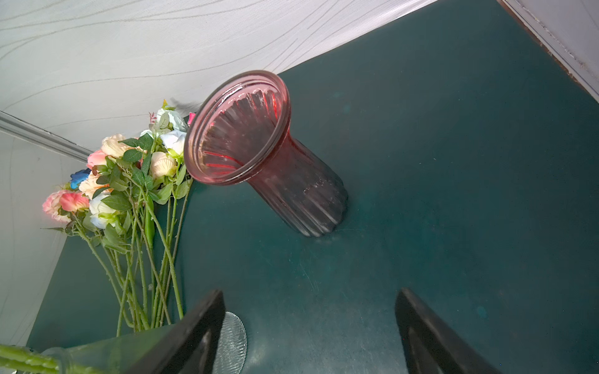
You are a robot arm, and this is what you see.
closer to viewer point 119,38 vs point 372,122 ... point 372,122
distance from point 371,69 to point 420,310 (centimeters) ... 44.7
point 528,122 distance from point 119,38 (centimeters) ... 78.9
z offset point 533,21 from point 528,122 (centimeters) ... 5.9
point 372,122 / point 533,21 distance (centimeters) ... 29.7
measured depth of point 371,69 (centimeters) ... 43.1
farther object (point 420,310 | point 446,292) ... point 446,292
